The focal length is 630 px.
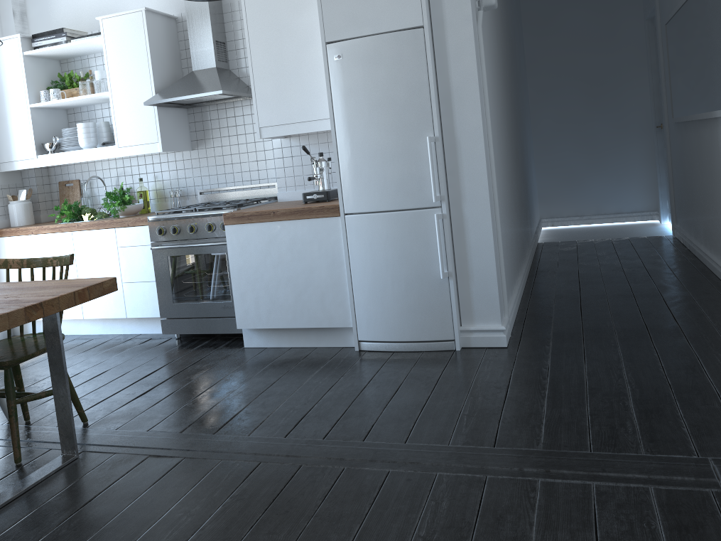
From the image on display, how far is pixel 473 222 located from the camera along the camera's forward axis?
3486mm

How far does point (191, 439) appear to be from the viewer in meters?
2.80

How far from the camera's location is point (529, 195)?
651 centimetres

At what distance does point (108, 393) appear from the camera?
3535 millimetres

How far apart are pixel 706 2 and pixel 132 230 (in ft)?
14.0

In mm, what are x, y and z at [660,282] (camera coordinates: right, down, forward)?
(2184, 84, 4597)

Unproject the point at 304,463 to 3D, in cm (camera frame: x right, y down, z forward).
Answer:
(-21, 73, 248)

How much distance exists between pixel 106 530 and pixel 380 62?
8.25 ft

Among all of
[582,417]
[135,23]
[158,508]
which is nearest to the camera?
[158,508]

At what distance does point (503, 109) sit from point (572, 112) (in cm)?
357

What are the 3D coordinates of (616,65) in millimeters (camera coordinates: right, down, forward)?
(3107, -2482, 7352)

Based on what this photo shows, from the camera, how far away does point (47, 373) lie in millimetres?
4031

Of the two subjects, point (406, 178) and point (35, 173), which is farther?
point (35, 173)

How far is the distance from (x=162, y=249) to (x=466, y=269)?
6.91 feet

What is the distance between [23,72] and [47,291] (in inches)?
116

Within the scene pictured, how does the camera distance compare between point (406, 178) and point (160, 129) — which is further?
point (160, 129)

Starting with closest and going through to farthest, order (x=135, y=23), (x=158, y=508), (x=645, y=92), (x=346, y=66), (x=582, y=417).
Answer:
(x=158, y=508) < (x=582, y=417) < (x=346, y=66) < (x=135, y=23) < (x=645, y=92)

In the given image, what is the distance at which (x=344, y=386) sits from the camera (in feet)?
10.6

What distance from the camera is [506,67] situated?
16.4 ft

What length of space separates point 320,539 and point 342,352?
1.83m

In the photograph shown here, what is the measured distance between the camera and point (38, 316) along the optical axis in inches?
96.0

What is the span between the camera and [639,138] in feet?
24.4

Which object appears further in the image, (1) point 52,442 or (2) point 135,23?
(2) point 135,23
